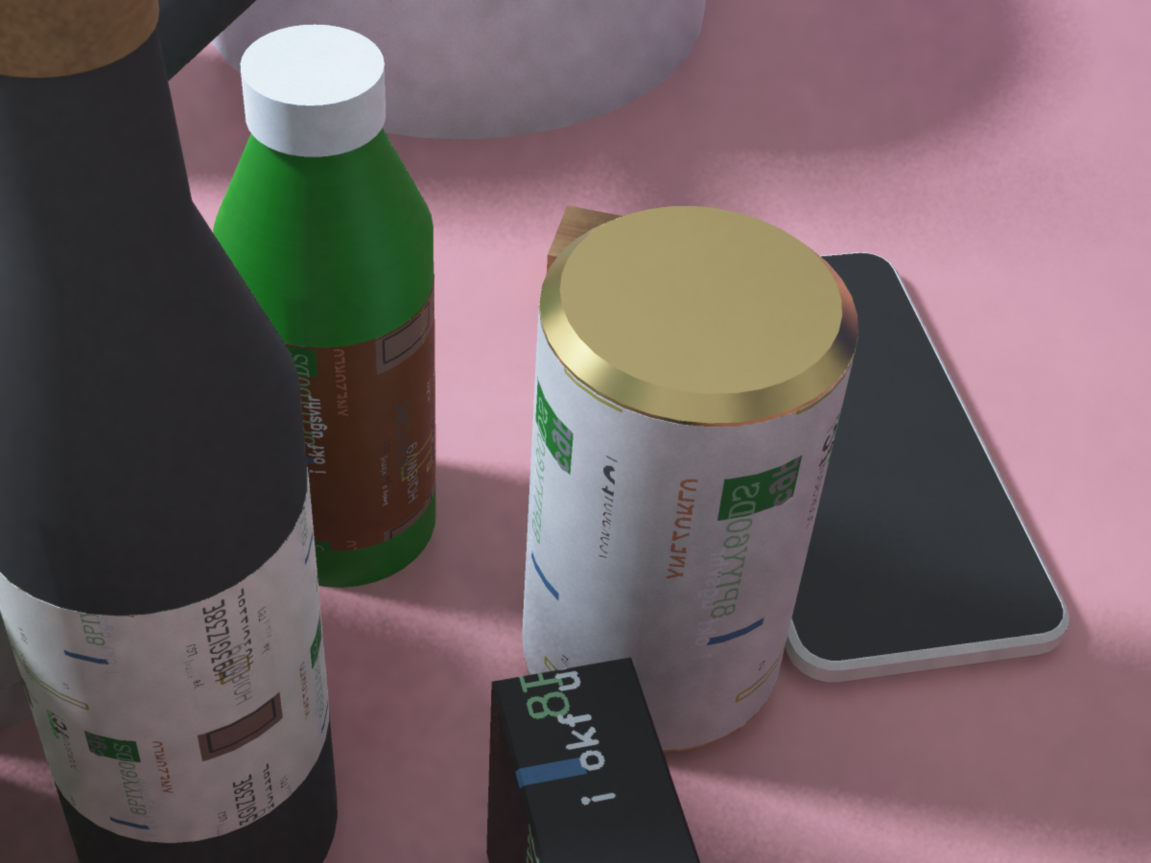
From the look of it, the surface at (409, 223) is 37cm from the camera.
The depth at the bottle at (341, 291) is 37cm.
Relative to the camera, the surface at (666, 718) is deeper than the can at (681, 455) by 6cm.
